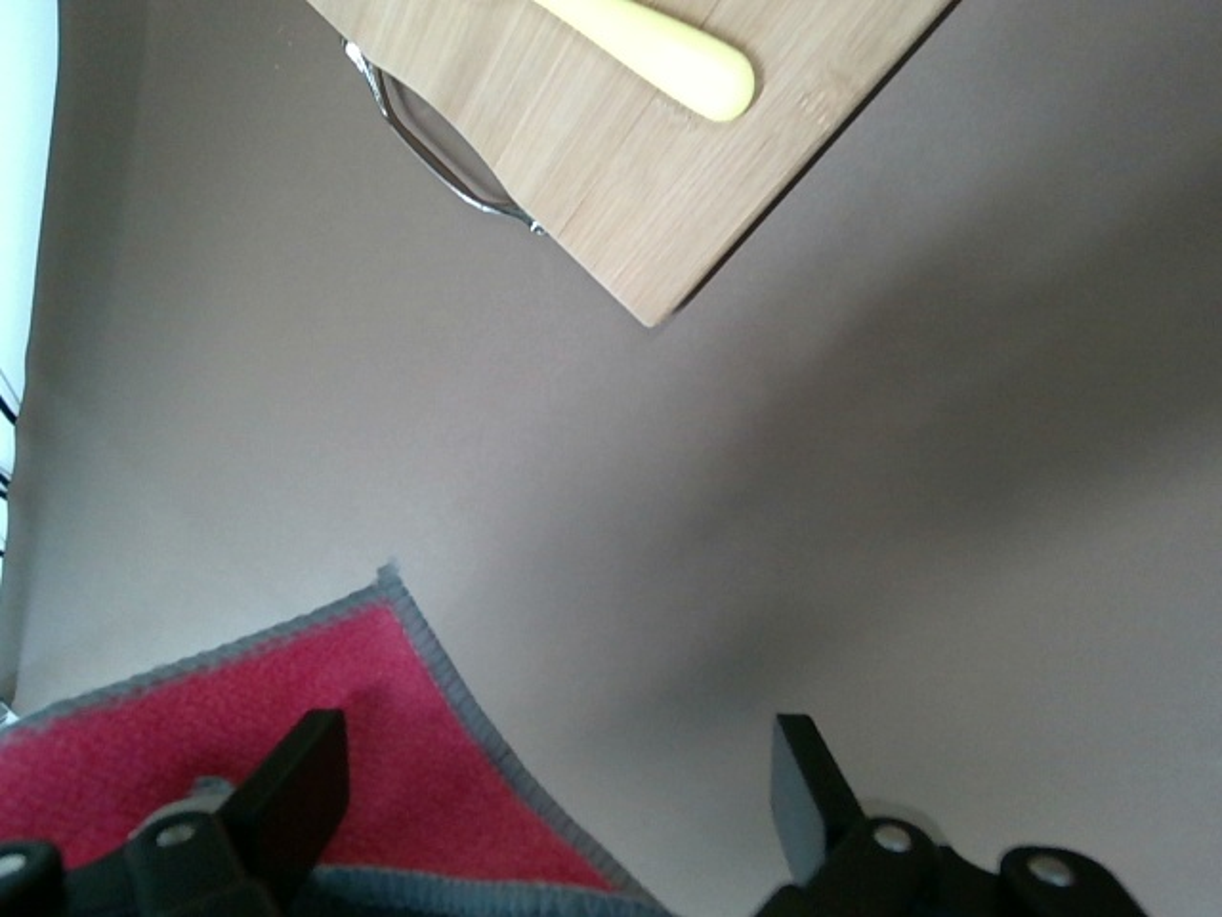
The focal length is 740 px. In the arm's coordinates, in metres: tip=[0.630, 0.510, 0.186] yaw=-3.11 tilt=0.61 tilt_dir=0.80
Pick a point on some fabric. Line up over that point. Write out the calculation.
Fabric: pixel (447, 831)
Going straight down, the gripper lands at: (567, 730)
Gap right in the image ≈ -0.012 m
Gap up in the image ≈ -0.007 m
Image right, in the arm's axes = (cos(yaw), sin(yaw)) = (cos(-3.11), sin(-3.11)) = (-1.000, -0.032)
Image up, in the arm's axes = (-sin(yaw), cos(yaw)) = (0.032, -1.000)
Move = gap right * image right + gap up * image up = -0.012 * (-1.000, -0.032) + (-0.007) * (0.032, -1.000) = (0.012, 0.007) m
Target = tip + move = (0.630, 0.510) + (0.012, 0.007) = (0.642, 0.517) m
Distance to move = sqrt(0.012^2 + 0.007^2) = 0.014 m
Lined up before the move (within 0.02 m)? 0.014 < 0.02, so yes
